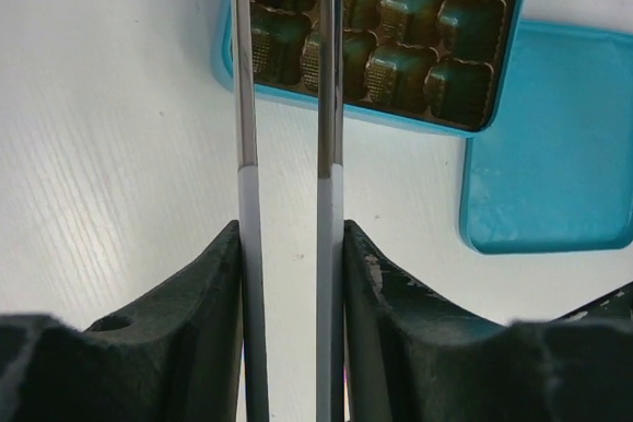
If this photo were flipped horizontally, which side would the teal lid be on, right or left?
A) left
B) right
A

If the teal lid were pushed directly toward the centre of the photo, which way would it move in the image, right or left?
A) left
B) right
A

